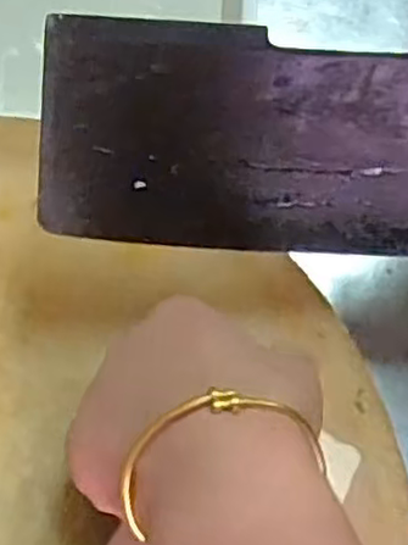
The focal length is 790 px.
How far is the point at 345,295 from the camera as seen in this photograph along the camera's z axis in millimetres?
484

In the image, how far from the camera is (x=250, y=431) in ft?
0.892

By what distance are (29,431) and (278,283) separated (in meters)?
0.142

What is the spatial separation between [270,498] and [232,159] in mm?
131

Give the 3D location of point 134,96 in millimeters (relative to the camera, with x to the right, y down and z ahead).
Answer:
(-26, -66, 294)

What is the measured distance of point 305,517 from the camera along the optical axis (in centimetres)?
25.3

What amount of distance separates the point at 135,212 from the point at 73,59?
7.9 centimetres

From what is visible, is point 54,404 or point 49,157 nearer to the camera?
point 49,157

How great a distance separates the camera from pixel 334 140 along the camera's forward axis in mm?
322

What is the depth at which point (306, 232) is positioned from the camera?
0.356 meters

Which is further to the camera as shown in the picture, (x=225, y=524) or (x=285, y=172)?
(x=285, y=172)

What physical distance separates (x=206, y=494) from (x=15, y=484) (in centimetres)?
16.4

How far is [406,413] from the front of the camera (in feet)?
1.500

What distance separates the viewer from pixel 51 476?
1.288 feet

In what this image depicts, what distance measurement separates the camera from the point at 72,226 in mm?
334

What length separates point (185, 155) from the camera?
31.8 centimetres

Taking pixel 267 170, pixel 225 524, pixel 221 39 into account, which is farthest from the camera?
pixel 267 170

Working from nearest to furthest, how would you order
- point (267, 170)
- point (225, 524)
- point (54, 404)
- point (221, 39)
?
point (225, 524), point (221, 39), point (267, 170), point (54, 404)

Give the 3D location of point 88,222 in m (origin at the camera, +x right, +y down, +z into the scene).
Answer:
(-0.049, -0.021, 0.334)

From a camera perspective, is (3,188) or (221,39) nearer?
(221,39)

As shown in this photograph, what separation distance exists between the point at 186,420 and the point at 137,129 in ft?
0.359

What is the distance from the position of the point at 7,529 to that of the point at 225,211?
18.3 centimetres

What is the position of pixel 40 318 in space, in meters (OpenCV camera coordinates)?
(-0.083, 0.023, 0.401)
